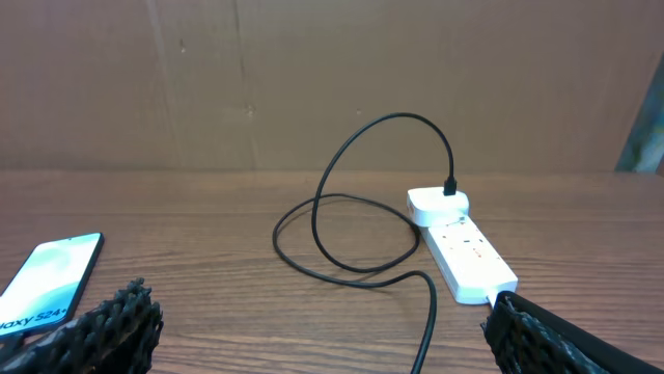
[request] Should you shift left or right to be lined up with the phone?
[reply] left
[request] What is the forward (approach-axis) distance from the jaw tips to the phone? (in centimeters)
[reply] 19.0 centimetres
